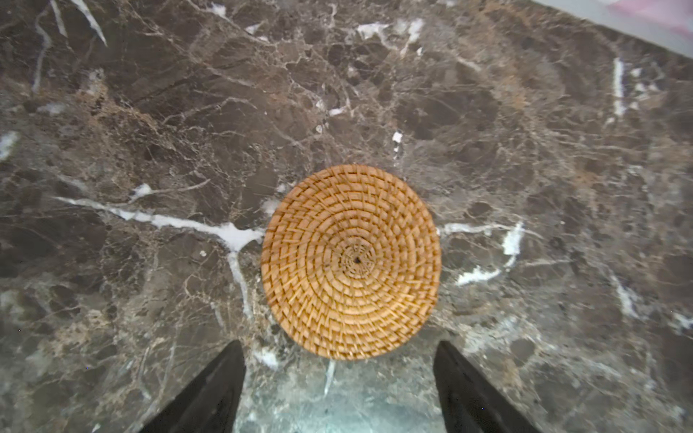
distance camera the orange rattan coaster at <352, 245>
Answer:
14.4 centimeters
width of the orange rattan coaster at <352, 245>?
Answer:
10.5 centimeters
